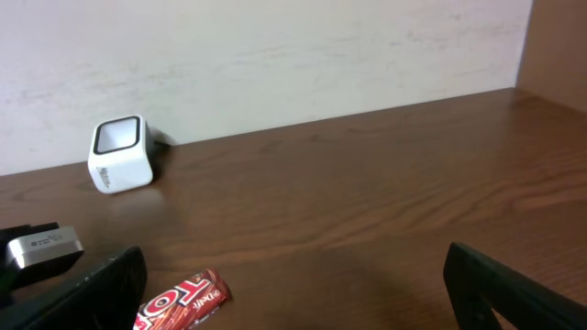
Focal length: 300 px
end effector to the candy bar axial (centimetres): 10.4
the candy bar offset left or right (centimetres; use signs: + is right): -9.6
